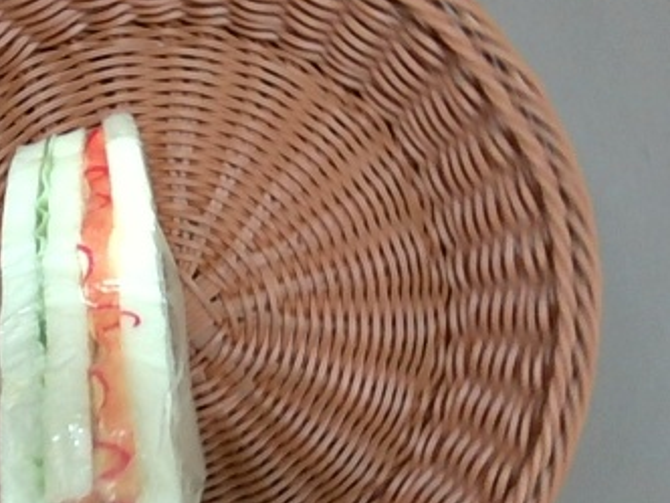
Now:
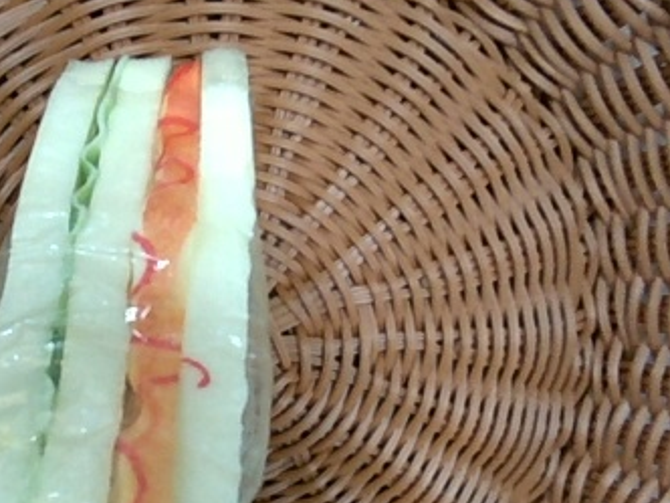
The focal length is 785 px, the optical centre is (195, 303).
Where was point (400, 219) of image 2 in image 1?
[272, 199]
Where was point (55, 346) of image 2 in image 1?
[39, 321]
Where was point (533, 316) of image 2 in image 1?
[390, 246]
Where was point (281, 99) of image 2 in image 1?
[168, 137]
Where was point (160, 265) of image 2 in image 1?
[96, 259]
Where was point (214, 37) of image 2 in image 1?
[112, 107]
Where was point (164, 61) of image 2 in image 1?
[80, 132]
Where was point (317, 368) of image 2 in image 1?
[242, 319]
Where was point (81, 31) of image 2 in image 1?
[22, 125]
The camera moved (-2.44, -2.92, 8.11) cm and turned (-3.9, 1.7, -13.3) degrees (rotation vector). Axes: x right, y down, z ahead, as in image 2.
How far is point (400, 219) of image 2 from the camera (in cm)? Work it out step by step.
Match in image 1: (272, 199)
Lens distortion: small
Without the rotation = (272, 199) rotated by (3.9, -1.7, 13.3) degrees = (278, 163)
Disparity in x = 278 − 400 = -122 px
Pixels from centre = 278 − 195 = 83 px
Depth = (focal length × move right − pixels from centre × move ahead) / disparity = (785 × (-2.44) − 83 × 8.11) / (-122) = (-1915.4 − 673.13) / (-122) = -2588.53 / (-122) = 21.2 cm
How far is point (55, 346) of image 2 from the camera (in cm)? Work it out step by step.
Match in image 1: (39, 321)
Lens distortion: small
Without the rotation = (39, 321) rotated by (3.9, -1.7, 13.3) degrees = (21, 229)
Disparity in y = 229 − 346 = -117 px
Pixels from centre = 229 − 303 = -74 px
Depth = (focal length × move down − pixels from centre × move ahead) / disparity = (785 × (-2.92) − (-74) × 8.11) / (-117) = (-2292.2 − (-600.14)) / (-117) = -1692.06 / (-117) = 14.5 cm
